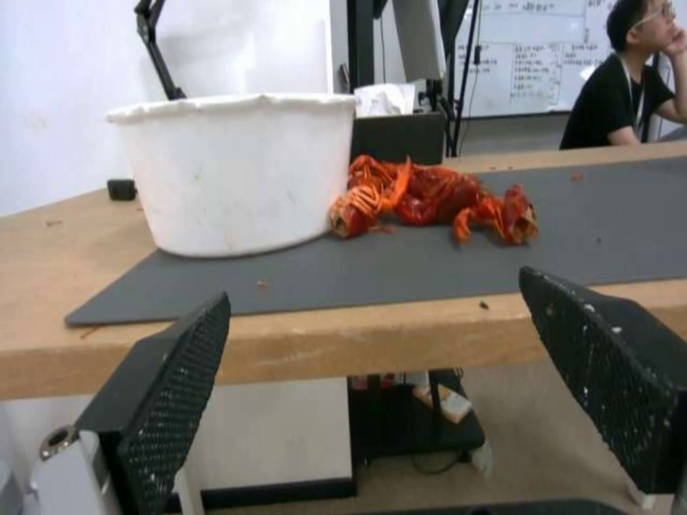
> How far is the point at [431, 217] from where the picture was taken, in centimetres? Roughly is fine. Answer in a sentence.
The point at [431, 217] appears at a camera distance of 32 centimetres.
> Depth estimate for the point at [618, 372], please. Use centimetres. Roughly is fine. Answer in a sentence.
Looking through the camera, the point at [618, 372] is about 7 centimetres away.
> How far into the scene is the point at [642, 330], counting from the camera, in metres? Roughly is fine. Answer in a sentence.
The camera is separated from the point at [642, 330] by 0.08 metres.
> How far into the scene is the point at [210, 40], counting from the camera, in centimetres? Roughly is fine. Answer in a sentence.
The distance between the lens and the point at [210, 40] is 74 centimetres.
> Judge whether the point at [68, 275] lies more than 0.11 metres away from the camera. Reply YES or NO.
YES.
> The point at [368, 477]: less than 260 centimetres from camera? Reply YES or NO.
YES.
